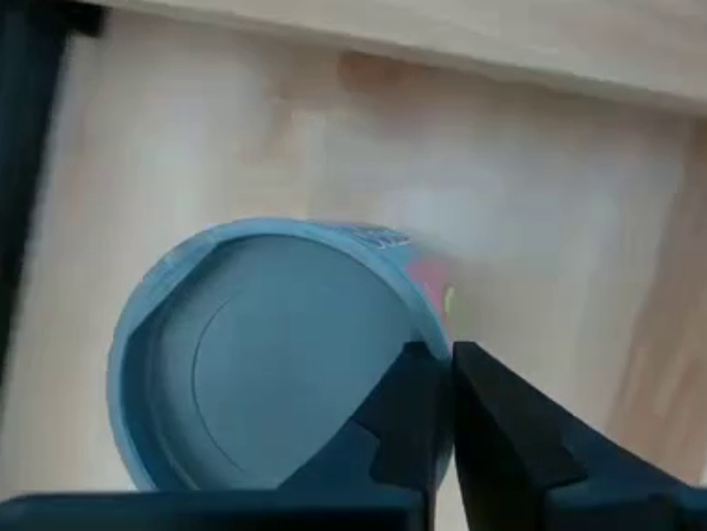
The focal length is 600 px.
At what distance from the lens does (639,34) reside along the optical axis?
0.413 feet

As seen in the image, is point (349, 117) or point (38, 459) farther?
point (38, 459)

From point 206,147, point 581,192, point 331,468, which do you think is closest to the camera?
point 331,468

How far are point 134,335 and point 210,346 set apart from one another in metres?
0.01

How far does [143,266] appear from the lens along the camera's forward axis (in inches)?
7.93

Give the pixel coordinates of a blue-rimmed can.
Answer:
(251, 362)

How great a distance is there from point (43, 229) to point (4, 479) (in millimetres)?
88

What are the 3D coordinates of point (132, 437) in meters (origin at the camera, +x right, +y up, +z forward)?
(-0.042, -0.033, 0.116)

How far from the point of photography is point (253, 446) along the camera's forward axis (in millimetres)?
116

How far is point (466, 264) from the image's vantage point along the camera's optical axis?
17.7 cm

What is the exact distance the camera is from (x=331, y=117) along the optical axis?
0.613 ft

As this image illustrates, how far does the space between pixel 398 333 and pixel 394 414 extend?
3.3cm

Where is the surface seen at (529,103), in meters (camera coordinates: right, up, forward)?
(0.052, 0.047, 0.173)

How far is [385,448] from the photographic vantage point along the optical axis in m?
0.07

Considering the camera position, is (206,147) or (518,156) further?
(206,147)

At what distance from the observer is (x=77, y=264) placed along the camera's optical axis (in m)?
0.21

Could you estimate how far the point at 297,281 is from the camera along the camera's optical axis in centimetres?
11.3

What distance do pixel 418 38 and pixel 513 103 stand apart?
4.8 cm
